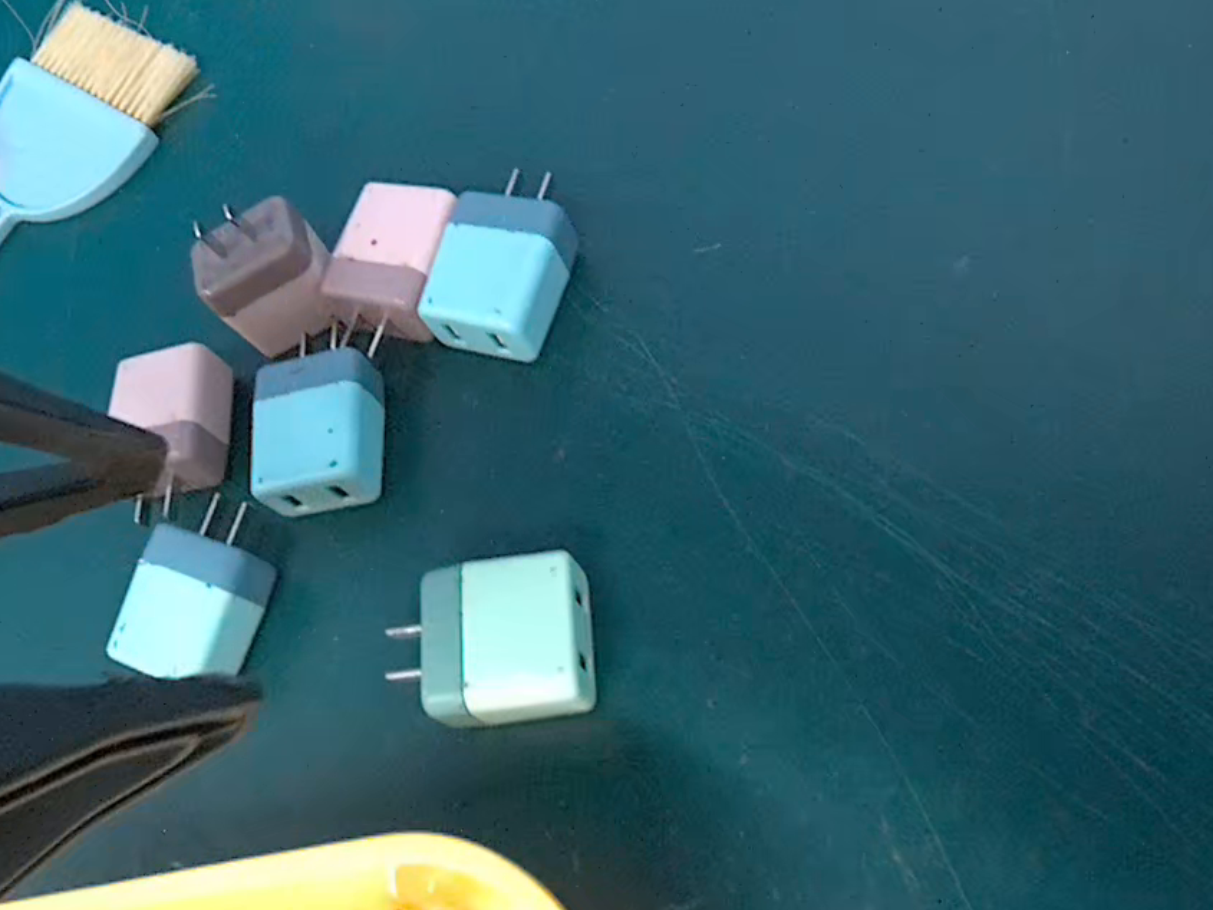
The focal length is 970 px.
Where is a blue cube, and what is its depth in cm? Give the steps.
Location: (319, 395)
Endpoints: (315, 512), (319, 351)
Span in pixels = √((319 − 315)² + (512 − 351)²) = 161 px
Physical span ≈ 5.1 cm
Distance from the camera = focal length × physical span / span in pixels = 970 × 5.1 / 161 = 30.7 cm
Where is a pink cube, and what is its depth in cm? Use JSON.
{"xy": [175, 389], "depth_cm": 35.2}
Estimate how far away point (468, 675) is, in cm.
27.1
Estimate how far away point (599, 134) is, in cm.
35.7
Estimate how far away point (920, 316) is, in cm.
28.9
